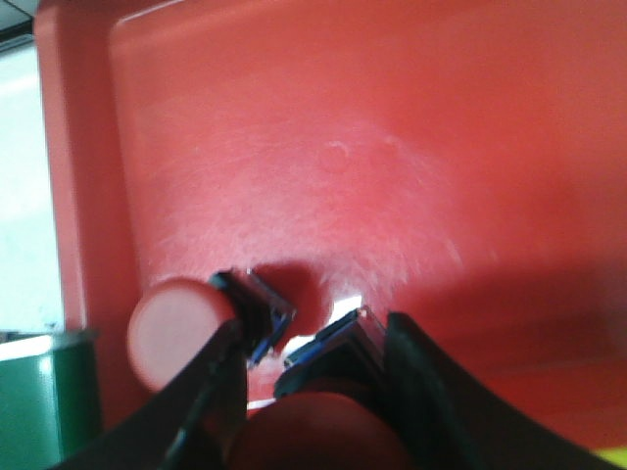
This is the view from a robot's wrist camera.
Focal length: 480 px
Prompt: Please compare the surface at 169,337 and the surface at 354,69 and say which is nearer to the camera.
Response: the surface at 169,337

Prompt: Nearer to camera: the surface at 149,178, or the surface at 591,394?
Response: the surface at 591,394

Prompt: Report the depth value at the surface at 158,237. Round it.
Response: 26 cm

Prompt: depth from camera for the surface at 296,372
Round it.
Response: 13 cm

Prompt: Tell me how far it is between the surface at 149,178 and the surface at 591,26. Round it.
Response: 23 cm

